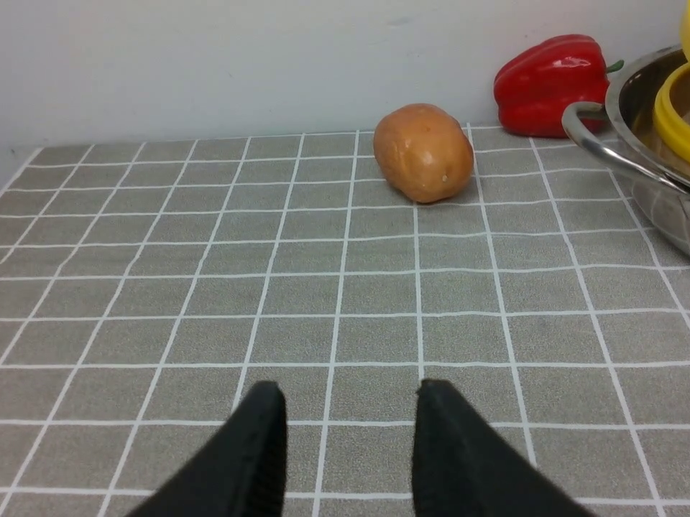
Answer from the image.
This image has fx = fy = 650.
Input: The surface at [30, 360] is how far from the camera in centimetres? Roughly is fine.
Output: 34cm
Input: What's the straight distance from the surface at [333, 80] over to the surface at [190, 293] in centimetres? Roughly is fine.
Output: 25cm
Input: What is the depth value of the surface at [144, 110] in centimetres? Roughly is fine.
Output: 56cm
Input: Looking at this photo, what's the depth of the surface at [152, 32] in centimetres? Roughly is fine.
Output: 52cm
Input: What's the distance from my viewpoint to the surface at [304, 36] in centimetres? Roughly is fine.
Output: 52cm
Input: How far into the scene is the surface at [190, 293], counting from the camera in centimetres? Roughly is fine.
Output: 39cm
Input: What's the straight distance from the surface at [304, 36] over to the surface at [152, 32] in centimetres? Roughly is fine.
Output: 12cm
Input: Distance between the surface at [117, 55] and the surface at [144, 110] please
I need it in centimetres. Roughly is fine.
Output: 5cm
